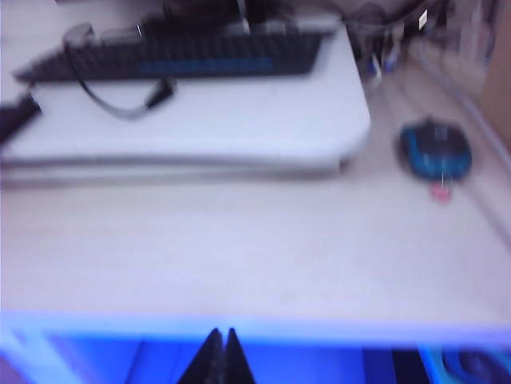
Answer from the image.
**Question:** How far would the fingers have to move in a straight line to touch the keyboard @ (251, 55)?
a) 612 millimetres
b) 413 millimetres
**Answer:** b)

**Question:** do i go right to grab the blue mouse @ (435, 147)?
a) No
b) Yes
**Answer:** b)

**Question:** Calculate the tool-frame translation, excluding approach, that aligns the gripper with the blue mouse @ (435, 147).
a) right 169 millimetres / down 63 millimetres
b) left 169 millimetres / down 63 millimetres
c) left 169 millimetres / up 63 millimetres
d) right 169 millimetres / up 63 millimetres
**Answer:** a)

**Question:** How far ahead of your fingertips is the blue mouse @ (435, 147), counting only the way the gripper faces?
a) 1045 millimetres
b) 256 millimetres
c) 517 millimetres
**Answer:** b)

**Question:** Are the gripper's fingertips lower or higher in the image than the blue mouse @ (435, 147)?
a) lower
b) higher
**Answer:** a)

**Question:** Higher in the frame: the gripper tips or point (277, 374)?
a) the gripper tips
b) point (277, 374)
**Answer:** a)

